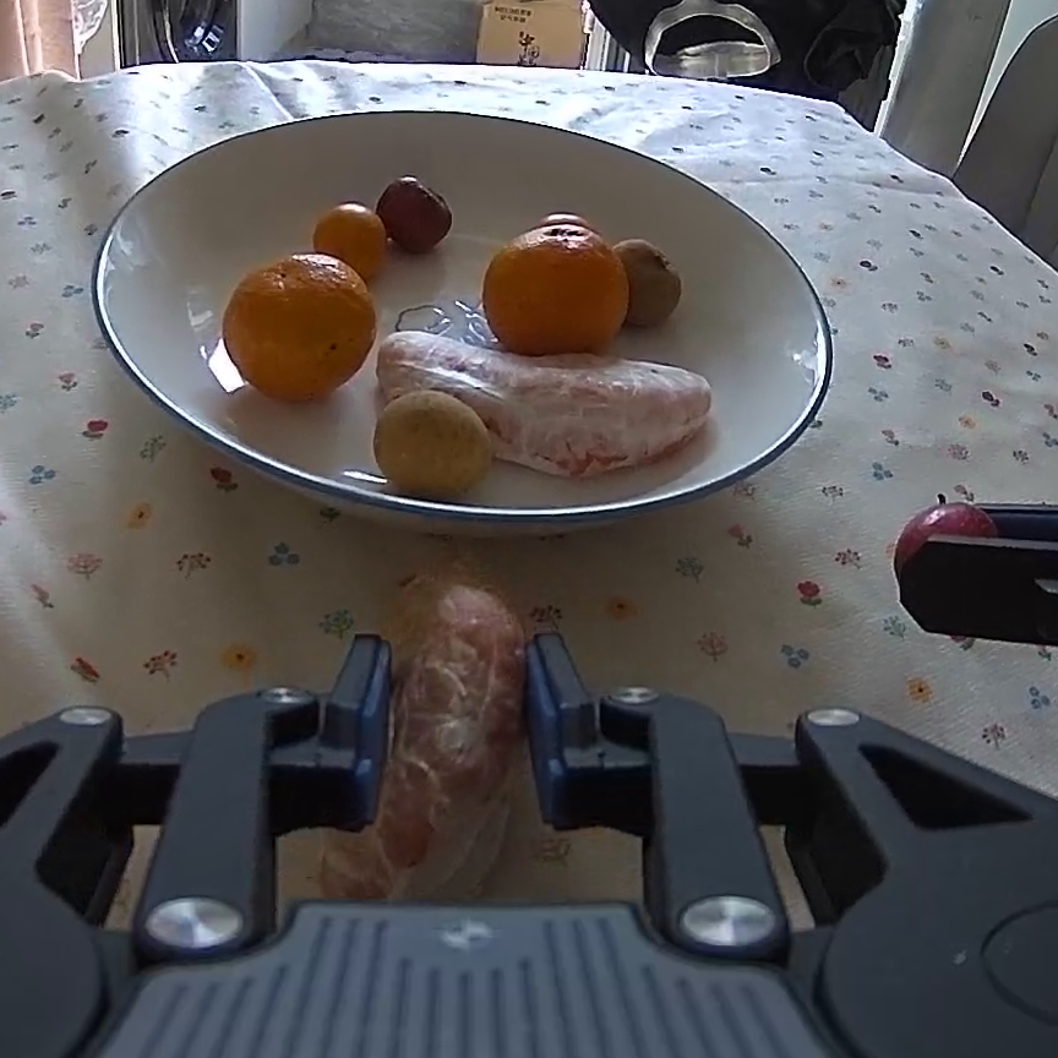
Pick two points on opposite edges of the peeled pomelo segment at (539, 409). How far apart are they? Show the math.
Physical size ≈ 2.9 cm
Endpoints: (532, 468), (547, 357)
Size in pixels = √((547 - 532)² + (468 - 357)²) = 112 px
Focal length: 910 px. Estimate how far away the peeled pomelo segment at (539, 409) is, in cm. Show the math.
Distance from the camera = focal length · physical size / size in pixels = 910 · 2.9 / 112 = 23.6 cm
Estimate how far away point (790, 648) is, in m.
0.20
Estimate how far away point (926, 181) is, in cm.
44.7
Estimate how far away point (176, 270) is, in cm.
25.2
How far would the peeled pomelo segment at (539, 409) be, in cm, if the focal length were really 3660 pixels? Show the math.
Distance from the camera = focal length · physical size / size in pixels = 3660 · 2.9 / 112 = 94.8 cm
